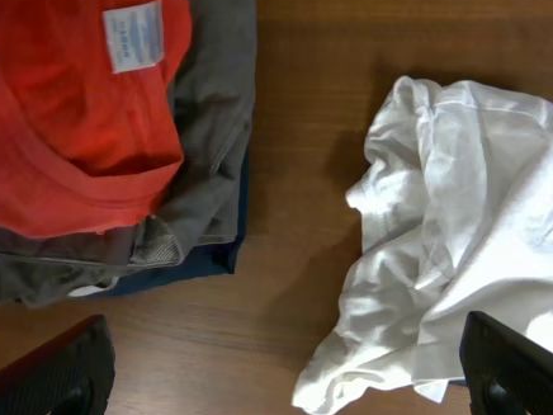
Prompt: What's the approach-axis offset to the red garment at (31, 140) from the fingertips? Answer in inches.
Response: 6.3 inches

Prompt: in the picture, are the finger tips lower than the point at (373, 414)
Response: no

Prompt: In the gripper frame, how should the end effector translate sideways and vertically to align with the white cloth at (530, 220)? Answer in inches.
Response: 5.8 inches right, then 2.1 inches down

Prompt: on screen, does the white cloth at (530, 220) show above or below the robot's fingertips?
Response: above

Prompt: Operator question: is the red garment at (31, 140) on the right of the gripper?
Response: no

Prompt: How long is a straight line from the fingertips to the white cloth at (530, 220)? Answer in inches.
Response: 8.4 inches

